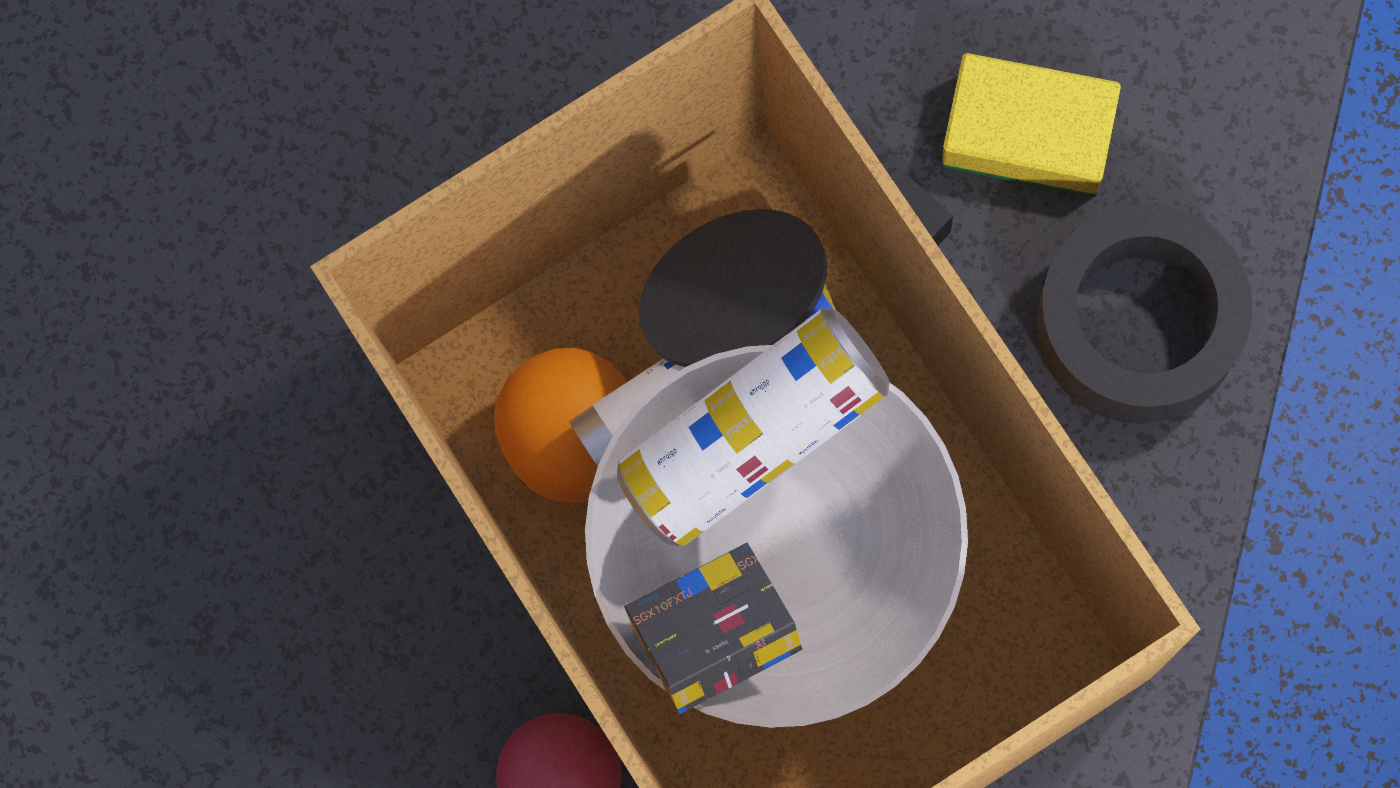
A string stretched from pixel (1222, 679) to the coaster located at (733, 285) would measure 1.03 m.
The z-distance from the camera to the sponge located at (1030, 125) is 1.57 m.
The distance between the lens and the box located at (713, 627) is 1.39 m.
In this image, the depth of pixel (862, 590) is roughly 1.47 m.
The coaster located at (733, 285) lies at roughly 1.48 m from the camera.
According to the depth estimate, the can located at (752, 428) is 1.37 m from the camera.
